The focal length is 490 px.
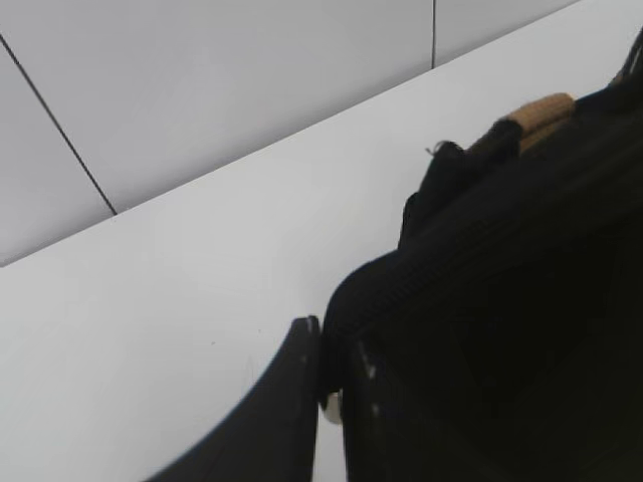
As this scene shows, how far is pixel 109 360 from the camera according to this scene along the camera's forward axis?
1.197 ft

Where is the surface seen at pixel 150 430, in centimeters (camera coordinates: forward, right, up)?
(32.4, -11.3, -13.2)

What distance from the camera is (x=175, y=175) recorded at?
512mm

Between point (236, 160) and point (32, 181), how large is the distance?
0.193 metres

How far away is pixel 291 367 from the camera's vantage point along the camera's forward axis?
0.093 m

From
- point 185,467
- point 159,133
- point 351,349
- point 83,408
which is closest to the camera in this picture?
point 185,467

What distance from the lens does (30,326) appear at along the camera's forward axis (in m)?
0.398

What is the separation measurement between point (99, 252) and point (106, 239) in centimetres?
1.6

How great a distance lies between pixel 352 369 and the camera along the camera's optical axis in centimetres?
9.4

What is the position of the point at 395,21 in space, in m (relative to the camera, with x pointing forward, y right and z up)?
(0.537, 0.077, 0.223)

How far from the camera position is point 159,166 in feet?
1.619

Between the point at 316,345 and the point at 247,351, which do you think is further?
the point at 247,351

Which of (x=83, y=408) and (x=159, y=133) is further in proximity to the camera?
(x=159, y=133)

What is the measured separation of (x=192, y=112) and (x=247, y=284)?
0.615 ft

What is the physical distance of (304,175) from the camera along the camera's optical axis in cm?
48.9

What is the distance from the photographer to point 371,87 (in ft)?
1.884

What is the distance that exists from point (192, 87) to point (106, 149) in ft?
0.318

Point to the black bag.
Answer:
(502, 302)
